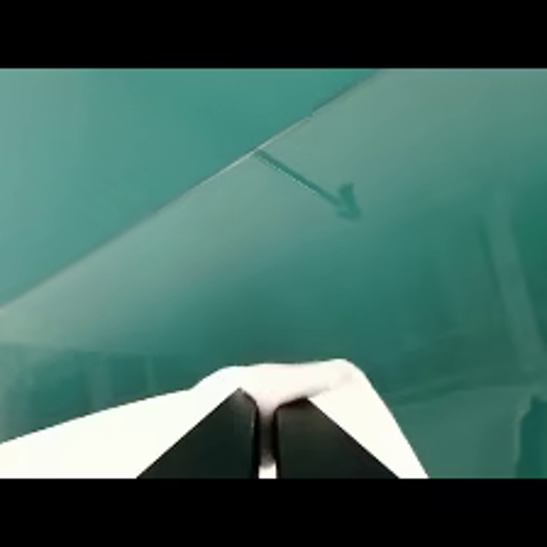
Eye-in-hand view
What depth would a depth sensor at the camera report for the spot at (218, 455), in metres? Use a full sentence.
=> Looking through the camera, the spot at (218, 455) is about 0.113 m away.
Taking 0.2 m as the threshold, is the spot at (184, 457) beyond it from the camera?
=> no
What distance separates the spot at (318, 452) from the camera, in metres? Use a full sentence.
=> The image puts the spot at (318, 452) at a depth of 0.114 m.
